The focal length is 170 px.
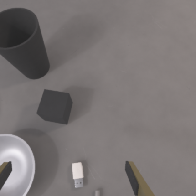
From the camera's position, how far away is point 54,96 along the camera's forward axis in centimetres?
25.8

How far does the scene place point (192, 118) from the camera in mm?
288

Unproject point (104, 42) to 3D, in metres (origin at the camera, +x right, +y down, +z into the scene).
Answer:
(0.013, -0.117, 0.352)

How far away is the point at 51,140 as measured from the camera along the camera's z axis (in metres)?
0.273

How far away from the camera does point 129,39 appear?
354mm

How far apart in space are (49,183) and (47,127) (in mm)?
89

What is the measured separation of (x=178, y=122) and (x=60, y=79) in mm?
223

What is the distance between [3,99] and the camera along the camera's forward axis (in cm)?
30.2

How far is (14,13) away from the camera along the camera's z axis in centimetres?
25.3

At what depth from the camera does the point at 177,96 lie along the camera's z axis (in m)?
0.304

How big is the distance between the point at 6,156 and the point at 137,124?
0.222 meters

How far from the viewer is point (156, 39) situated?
1.160 feet

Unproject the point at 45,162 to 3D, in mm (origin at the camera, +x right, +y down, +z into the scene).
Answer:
(-84, 103, 260)

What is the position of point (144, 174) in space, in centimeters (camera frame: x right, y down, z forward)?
(6.9, 11.5, 25.5)

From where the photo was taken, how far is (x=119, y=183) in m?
0.250
